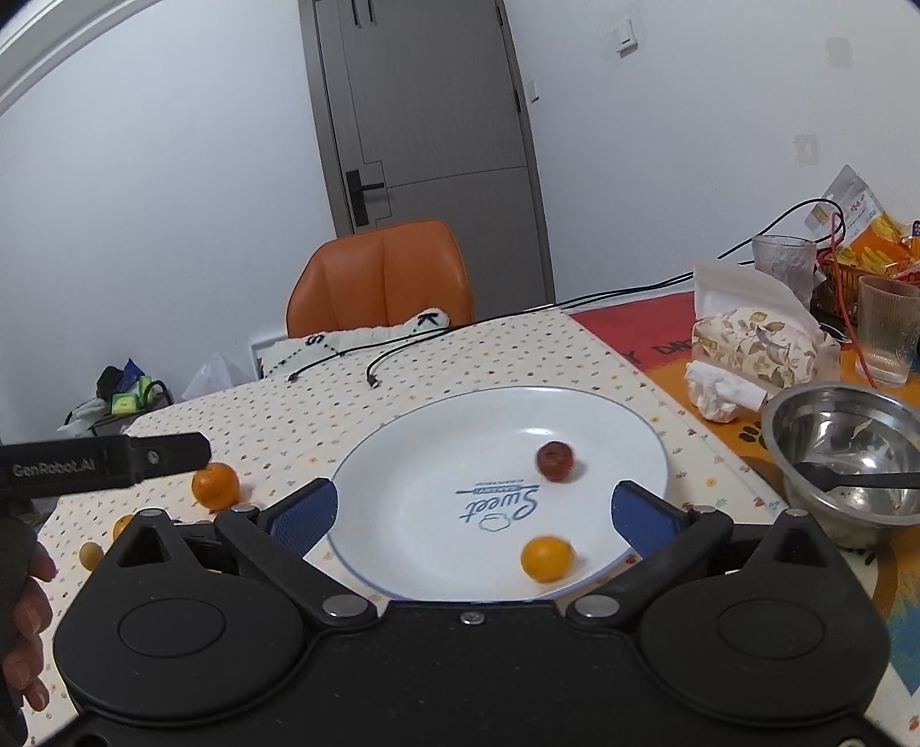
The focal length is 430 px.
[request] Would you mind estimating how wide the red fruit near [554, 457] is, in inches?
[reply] About 1.0 inches across.
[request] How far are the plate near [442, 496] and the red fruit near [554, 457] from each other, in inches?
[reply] Straight line: 3.2 inches.
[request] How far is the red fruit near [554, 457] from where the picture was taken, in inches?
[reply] Depth: 10.7 inches.
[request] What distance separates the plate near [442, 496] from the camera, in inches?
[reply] 11.3 inches or so.
